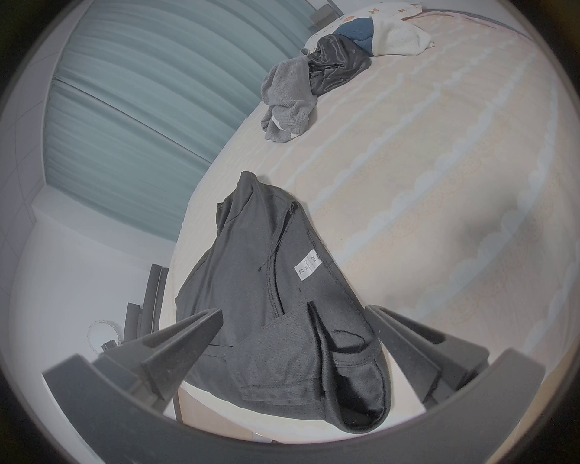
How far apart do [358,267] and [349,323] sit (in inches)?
1.93

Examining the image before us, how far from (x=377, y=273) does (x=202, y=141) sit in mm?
1691

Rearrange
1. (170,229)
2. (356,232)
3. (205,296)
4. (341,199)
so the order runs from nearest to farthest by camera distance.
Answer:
(356,232), (341,199), (205,296), (170,229)

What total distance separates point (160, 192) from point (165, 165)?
0.413 meters

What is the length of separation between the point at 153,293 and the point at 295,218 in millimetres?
2467

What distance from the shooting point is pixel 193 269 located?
423mm

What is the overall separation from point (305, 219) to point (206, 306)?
0.926 ft

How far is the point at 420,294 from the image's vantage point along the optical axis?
88 mm

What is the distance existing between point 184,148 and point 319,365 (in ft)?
5.946

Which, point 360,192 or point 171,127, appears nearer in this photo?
point 360,192

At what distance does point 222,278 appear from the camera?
277 mm

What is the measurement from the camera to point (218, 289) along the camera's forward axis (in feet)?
0.902

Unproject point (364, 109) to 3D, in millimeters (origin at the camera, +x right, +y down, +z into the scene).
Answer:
(115, -189, 187)

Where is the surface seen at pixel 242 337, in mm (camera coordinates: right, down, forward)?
(-65, 145, 187)

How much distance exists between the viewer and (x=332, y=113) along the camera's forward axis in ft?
0.784

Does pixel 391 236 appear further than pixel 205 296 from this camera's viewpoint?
No

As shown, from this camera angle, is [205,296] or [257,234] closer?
[257,234]

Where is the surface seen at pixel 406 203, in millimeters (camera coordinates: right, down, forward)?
(103, -26, 117)

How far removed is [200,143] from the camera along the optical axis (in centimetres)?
124.3

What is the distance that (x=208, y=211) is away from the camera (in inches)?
22.20

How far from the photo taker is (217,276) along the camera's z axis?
29.7 centimetres

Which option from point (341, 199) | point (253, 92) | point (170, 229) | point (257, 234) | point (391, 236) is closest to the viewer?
point (391, 236)

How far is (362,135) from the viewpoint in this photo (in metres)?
0.176
